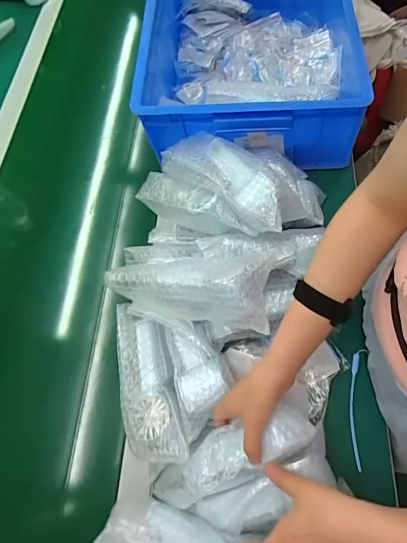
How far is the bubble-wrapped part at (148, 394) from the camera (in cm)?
48.2
